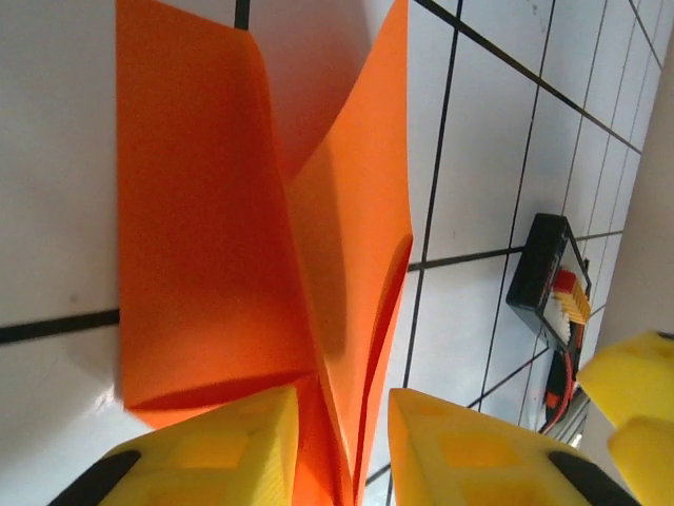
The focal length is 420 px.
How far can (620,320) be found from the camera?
23.41 inches

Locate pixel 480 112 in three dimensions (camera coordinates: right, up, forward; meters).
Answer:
(0.069, 0.067, 0.195)

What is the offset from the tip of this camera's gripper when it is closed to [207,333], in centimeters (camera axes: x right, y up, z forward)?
(-3.5, 1.4, 1.5)

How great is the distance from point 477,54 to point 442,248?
0.09 m

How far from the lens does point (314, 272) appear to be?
13.2cm

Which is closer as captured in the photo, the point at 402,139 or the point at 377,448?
the point at 402,139

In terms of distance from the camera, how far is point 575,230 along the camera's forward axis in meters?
0.37

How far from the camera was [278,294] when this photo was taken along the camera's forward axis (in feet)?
0.41

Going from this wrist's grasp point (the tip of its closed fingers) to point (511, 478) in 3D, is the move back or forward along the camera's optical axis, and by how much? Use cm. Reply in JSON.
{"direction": "back", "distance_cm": 3.6}

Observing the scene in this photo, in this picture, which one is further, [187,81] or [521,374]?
[521,374]

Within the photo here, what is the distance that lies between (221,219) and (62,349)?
0.147 ft

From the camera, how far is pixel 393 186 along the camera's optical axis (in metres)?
0.15

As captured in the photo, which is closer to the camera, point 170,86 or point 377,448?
point 170,86

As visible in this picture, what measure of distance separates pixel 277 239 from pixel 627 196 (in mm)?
558

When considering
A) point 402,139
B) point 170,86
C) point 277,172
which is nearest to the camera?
point 170,86

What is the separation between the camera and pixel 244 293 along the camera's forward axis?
0.378ft

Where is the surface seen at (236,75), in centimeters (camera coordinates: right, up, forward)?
(-2.4, 4.4, 10.1)

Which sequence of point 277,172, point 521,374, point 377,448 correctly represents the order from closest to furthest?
point 277,172 → point 377,448 → point 521,374

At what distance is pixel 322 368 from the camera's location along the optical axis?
0.451 ft

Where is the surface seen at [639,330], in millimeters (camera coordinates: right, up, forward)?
(430, -105, 581)

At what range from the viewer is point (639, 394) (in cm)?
14.4

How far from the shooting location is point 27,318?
80 mm

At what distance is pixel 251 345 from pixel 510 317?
0.22 metres

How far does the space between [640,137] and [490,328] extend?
1.367ft

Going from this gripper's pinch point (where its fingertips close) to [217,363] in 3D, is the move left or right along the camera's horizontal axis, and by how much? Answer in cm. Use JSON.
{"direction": "left", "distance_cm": 3.3}

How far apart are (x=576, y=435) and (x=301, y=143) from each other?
2.261ft

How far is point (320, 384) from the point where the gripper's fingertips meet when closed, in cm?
4.6
